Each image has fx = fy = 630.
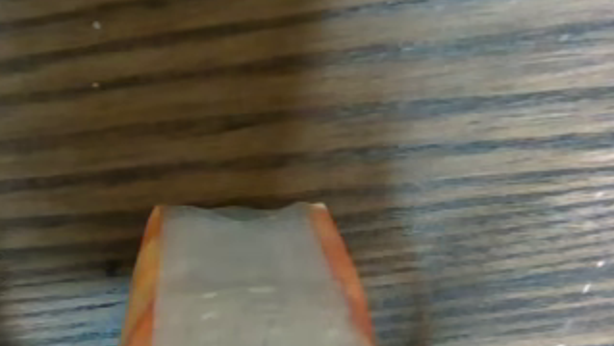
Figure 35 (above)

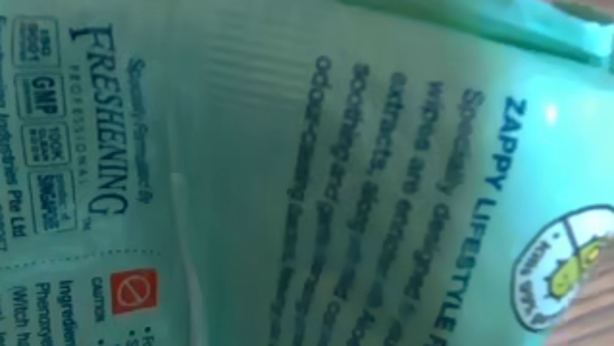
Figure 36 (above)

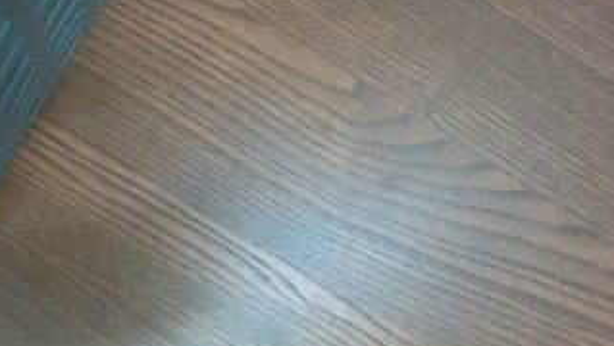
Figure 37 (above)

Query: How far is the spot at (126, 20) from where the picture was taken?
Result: 37.8cm
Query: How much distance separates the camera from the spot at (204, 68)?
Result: 38.7cm
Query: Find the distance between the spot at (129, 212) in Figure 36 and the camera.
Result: 6.0cm
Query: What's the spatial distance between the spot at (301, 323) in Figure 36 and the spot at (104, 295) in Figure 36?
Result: 2.0cm
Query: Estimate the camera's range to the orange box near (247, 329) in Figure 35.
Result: 6.5cm
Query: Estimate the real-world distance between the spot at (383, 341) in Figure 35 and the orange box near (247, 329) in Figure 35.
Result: 3.8cm
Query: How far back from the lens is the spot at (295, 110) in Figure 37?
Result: 39.8cm
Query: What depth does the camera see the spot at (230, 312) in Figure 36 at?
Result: 6.5cm
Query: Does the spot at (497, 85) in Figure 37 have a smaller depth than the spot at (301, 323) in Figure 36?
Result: no
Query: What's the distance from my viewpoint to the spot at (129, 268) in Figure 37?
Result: 36.6cm
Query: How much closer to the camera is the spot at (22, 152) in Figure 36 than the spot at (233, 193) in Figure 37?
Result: 32.9cm
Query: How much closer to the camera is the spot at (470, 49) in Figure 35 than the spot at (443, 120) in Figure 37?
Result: 33.9cm
